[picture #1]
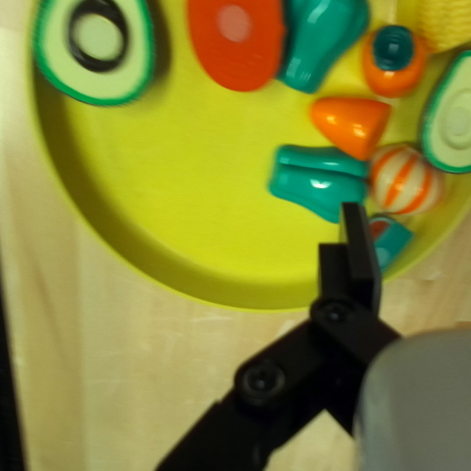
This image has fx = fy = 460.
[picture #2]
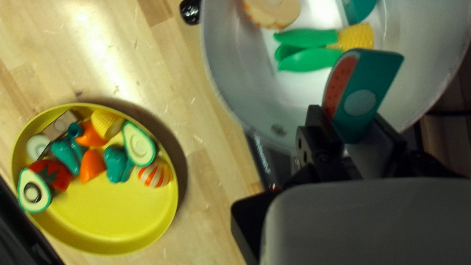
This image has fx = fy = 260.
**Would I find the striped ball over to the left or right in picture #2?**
Left.

